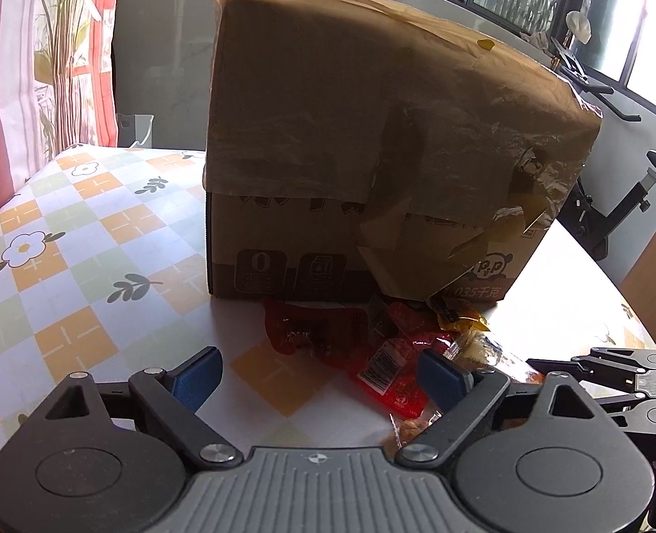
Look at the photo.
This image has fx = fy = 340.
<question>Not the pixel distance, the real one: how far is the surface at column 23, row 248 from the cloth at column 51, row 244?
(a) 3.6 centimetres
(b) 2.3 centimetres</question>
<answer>a</answer>
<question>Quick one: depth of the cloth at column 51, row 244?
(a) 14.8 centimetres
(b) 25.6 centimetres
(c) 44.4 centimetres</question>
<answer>b</answer>
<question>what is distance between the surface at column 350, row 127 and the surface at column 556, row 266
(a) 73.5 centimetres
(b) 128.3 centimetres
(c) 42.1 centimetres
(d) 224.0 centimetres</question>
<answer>c</answer>
